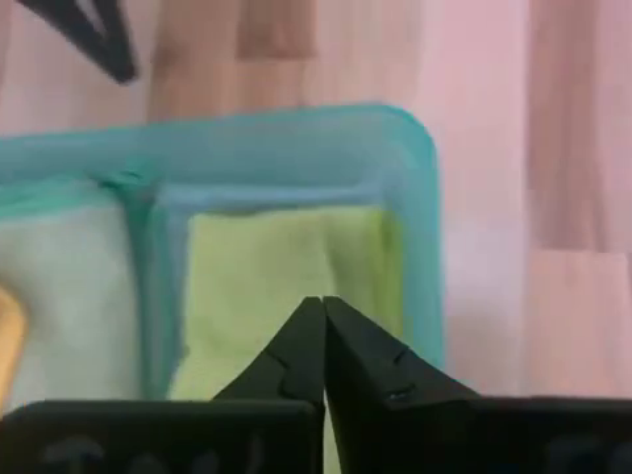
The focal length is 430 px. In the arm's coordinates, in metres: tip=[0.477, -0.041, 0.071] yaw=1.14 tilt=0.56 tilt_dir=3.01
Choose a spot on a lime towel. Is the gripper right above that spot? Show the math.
Lime towel: pixel (283, 290)
Spot straight below the gripper: (334, 312)
Error right in the picture ≈ -0.018 m
Error up in the picture ≈ 0.008 m
Picture right, in the arm's axes = (cos(yaw), sin(yaw)) = (cos(1.14), sin(1.14)) = (0.418, 0.909)
Picture up, in the arm's axes = (-sin(yaw), cos(yaw)) = (-0.909, 0.418)
Move = error right × picture right + error up × picture up = -0.018 × (0.418, 0.909) + 0.008 × (-0.909, 0.418) = (-0.015, -0.013) m
New position = tip + move = (0.477, -0.041) + (-0.015, -0.013) = (0.462, -0.054) m
Distance to move = √((-0.015)² + (-0.013)²) = 0.01985 m
Lined up (within 0.02 m)? 0.01985 < 0.02, so yes
